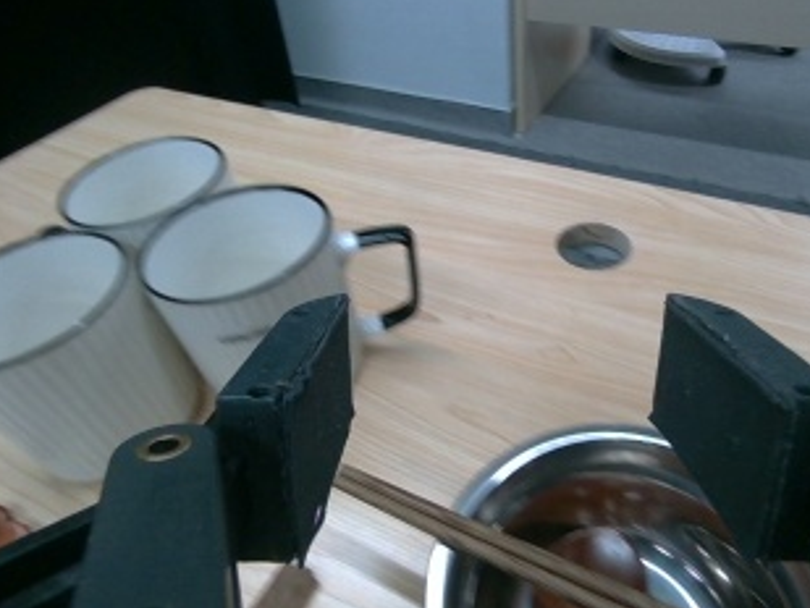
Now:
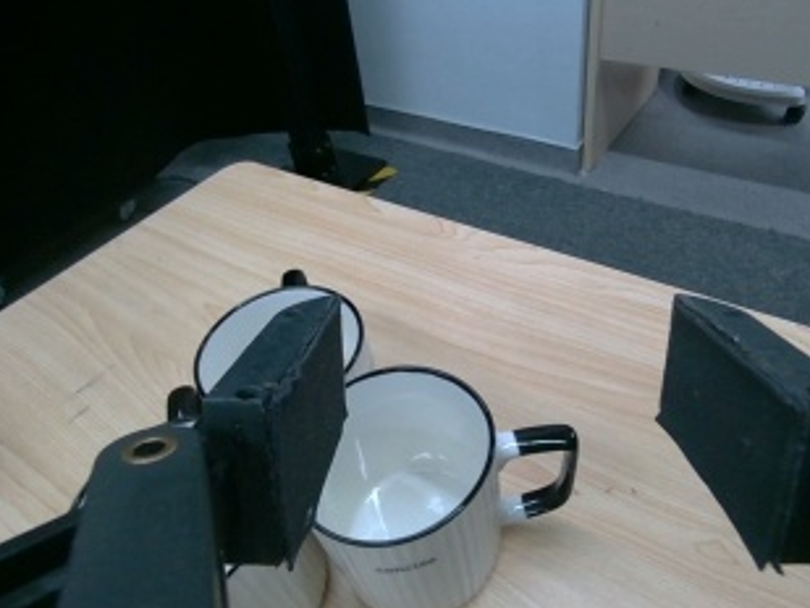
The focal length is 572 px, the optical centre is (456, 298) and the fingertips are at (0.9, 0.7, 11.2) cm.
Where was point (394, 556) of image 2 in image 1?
[231, 320]
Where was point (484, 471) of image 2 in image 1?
[315, 248]
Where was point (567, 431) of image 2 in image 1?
[404, 228]
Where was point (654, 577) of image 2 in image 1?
[498, 376]
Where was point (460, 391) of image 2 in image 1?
[305, 199]
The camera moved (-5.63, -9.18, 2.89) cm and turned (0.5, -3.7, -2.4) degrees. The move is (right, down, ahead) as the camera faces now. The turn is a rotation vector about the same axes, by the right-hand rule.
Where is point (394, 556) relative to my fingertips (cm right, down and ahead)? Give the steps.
Same point in image 1: (231, 320)
Lens distortion: small
Without the rotation = (231, 320) rotated by (-0.5, 3.7, 2.4) degrees = (272, 316)
Parallax in y = 316 - 556 = -240 px
Pixels from centre = 316 - 298 = 18 px
Depth = (focal length × move down - pixels from centre × move ahead) / parallax = (572 × (-9.18) - 18 × 2.89) / (-240) = (-5250.96 - 52.02) / (-240) = -5302.98 / (-240) = 22.1 cm
Right of the camera = (x - centre x) × depth / focal length = (394 - 456) × 22.1 / 572 = -2.4 cm
Down from the camera = (y - centre y) × depth / focal length = (556 - 298) × 22.1 / 572 = 10.0 cm
Offset = (right, down, depth) - fingertips = (-2.4, 10.0, 22.1) - (0.9, 0.7, 11.2) = (-3.3, 9.3, 10.9) cm
Between the fingers? no
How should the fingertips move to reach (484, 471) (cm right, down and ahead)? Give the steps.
Same point in image 1: (315, 248)
Lens distortion: small
Without the rotation = (315, 248) rotated by (-0.5, 3.7, 2.4) degrees = (356, 249)
Parallax in y = 249 - 471 = -222 px
Pixels from centre = 249 - 298 = -49 px
Depth = (focal length × move down - pixels from centre × move ahead) / parallax = (572 × (-9.18) - (-49) × 2.89) / (-222) = (-5250.96 - (-141.61)) / (-222) = -5109.35 / (-222) = 23.0 cm
Right of the camera = (x - centre x) × depth / focal length = (484 - 456) × 23.0 / 572 = 1.1 cm
Down from the camera = (y - centre y) × depth / focal length = (471 - 298) × 23.0 / 572 = 7.0 cm
Offset = (right, down, depth) - fingertips = (1.1, 7.0, 23.0) - (0.9, 0.7, 11.2) = (0.2, 6.3, 11.8) cm
Between the fingers? no
